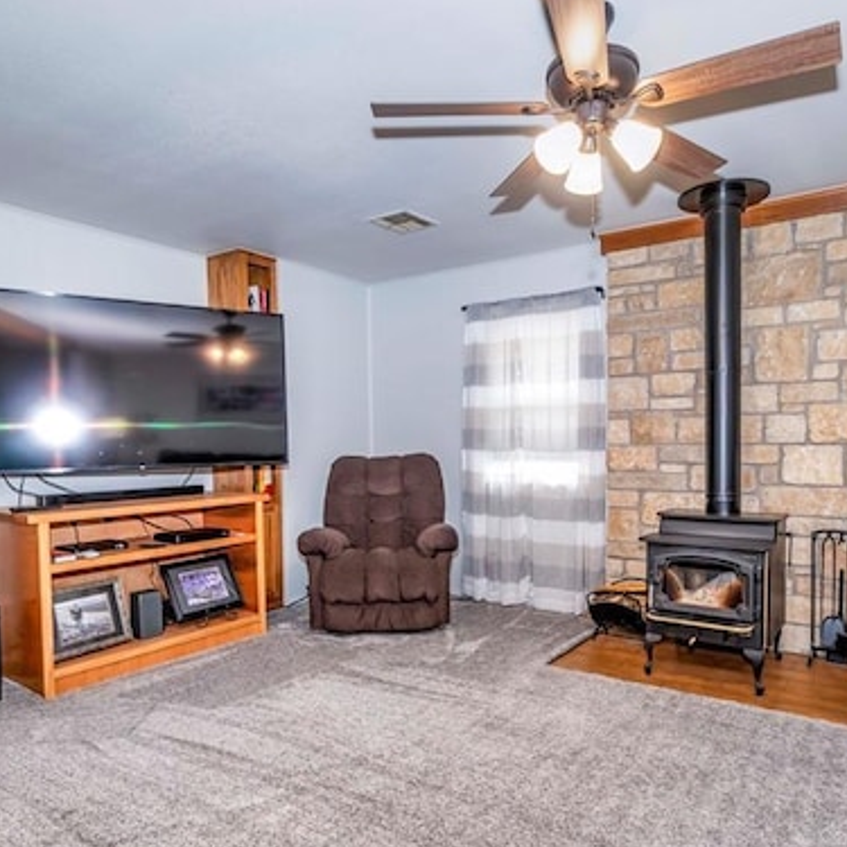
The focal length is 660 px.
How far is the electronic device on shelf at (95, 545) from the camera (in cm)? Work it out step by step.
Endpoints: (53, 551), (128, 543)
True size: about 40.2 cm
Apparent size = sqrt((128 - 53)^2 + (551 - 543)^2) = 75 px
Depth = focal length * true size / apparent size = 660 * 40.2 / 75 = 353.8 cm
